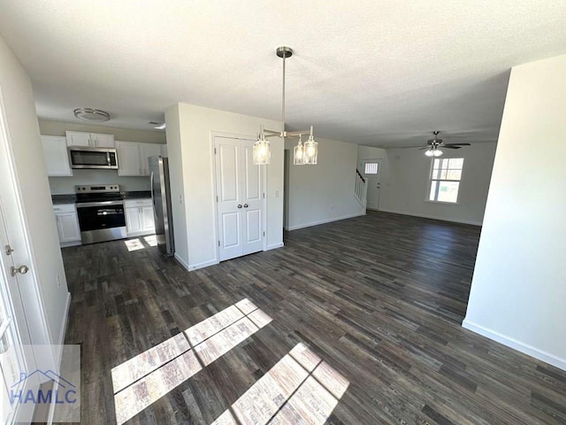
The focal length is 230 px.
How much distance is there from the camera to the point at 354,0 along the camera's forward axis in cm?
121

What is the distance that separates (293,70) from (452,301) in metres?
3.29

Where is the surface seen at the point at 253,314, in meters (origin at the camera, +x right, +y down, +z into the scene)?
(-0.33, 1.15, 2.54)

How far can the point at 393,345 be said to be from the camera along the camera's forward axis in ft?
7.00

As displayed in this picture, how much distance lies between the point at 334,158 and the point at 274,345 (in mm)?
5737

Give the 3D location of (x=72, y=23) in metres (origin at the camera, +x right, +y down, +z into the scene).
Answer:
(-1.33, -1.19, 1.42)

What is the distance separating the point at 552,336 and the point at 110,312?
14.1ft

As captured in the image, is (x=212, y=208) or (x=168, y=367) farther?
(x=212, y=208)

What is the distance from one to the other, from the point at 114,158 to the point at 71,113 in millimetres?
1141

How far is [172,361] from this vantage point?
1903 millimetres

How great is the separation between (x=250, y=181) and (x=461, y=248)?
15.4 feet

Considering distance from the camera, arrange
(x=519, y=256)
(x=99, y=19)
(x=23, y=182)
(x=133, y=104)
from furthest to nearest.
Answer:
(x=133, y=104), (x=519, y=256), (x=23, y=182), (x=99, y=19)

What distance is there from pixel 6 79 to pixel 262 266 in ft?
10.8

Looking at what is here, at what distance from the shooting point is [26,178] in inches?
70.9

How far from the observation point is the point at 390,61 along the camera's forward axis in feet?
6.10

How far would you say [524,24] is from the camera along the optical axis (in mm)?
1371

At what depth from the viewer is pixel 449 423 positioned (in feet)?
4.79

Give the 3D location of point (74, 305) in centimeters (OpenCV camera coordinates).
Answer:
(-244, 108, 264)

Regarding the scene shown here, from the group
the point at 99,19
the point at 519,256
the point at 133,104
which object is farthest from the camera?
the point at 133,104

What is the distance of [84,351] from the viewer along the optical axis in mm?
1984

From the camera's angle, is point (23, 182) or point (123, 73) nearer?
point (23, 182)

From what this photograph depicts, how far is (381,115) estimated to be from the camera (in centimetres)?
365

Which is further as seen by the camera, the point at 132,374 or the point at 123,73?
the point at 123,73
